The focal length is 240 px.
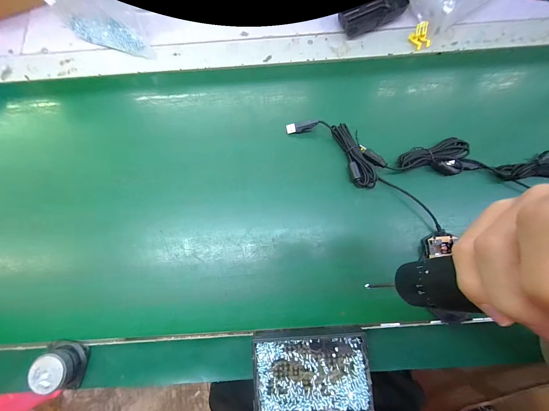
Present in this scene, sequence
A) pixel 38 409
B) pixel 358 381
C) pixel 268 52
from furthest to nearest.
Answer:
pixel 38 409, pixel 268 52, pixel 358 381

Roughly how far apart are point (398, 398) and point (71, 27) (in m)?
0.789

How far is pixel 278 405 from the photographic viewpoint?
0.283 metres

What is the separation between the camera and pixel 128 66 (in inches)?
15.36

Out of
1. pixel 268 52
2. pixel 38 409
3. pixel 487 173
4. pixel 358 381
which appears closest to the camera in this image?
pixel 358 381

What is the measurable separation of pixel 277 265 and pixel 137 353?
21.5cm

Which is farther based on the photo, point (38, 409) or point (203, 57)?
point (38, 409)

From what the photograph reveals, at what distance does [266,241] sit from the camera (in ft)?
1.083

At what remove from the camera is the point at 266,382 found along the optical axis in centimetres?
28.7

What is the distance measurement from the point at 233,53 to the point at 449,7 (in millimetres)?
331

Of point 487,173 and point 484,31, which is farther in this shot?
point 484,31

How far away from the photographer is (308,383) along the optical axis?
0.942 ft

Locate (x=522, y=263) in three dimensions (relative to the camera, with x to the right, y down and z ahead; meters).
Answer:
(0.102, 0.024, 0.097)

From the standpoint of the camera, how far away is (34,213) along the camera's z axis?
0.527 m

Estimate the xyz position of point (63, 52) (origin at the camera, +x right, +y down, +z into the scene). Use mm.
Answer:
(-356, -258, 398)

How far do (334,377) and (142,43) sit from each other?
56.9cm

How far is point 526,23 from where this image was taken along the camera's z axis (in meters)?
0.396

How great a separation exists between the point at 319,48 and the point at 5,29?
0.540 metres

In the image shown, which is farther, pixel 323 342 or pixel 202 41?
pixel 202 41

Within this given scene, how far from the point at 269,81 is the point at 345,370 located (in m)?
0.423

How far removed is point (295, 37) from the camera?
1.303ft

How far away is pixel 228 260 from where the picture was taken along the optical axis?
327 millimetres

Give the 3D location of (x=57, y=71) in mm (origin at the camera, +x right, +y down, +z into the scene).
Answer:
(-358, -222, 390)
